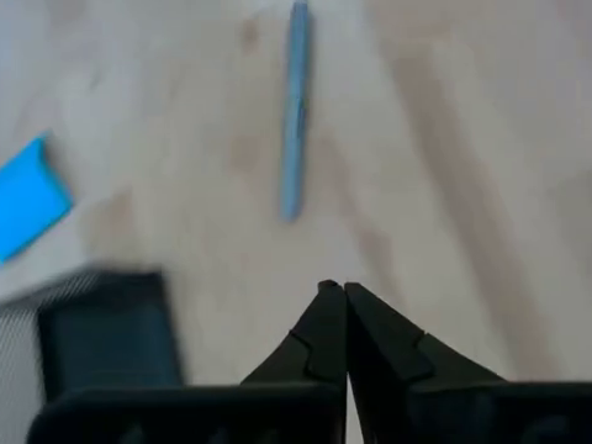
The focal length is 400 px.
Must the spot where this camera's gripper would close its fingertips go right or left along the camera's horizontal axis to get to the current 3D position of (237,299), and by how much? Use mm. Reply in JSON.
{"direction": "left", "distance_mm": 47}

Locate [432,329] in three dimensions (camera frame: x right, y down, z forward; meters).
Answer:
(0.069, 0.055, 0.201)

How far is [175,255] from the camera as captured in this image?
0.26m

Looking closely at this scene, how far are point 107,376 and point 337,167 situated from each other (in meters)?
0.20

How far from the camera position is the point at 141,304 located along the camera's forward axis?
254mm

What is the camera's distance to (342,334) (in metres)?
0.07

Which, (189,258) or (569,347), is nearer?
(569,347)

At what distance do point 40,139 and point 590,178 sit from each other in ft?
1.19

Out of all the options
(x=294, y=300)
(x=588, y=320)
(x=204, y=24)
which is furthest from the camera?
(x=204, y=24)

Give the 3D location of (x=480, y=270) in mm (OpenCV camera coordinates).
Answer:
(93, 25, 199)

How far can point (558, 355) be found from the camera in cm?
18.2

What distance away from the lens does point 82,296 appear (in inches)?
10.66

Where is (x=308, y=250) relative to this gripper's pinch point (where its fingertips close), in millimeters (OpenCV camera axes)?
(-5, -3, 121)

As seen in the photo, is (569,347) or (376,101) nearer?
(569,347)

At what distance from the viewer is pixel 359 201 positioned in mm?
225

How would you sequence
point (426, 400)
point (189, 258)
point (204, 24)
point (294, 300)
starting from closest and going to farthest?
point (426, 400), point (294, 300), point (189, 258), point (204, 24)

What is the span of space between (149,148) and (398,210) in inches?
6.92

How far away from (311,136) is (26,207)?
21.8 centimetres

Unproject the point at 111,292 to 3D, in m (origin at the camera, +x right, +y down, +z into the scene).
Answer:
(-0.122, 0.047, 0.264)

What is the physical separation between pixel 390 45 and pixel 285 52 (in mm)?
67

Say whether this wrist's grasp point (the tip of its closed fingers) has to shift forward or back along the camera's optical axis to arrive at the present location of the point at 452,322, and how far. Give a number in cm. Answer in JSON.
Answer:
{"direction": "forward", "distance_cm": 9.0}

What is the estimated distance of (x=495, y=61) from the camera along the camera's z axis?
0.21m

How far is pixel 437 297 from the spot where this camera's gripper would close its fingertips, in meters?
0.11

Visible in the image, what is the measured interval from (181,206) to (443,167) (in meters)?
0.16

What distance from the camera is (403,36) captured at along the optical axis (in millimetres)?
234

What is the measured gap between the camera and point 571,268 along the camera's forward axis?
7.33 inches
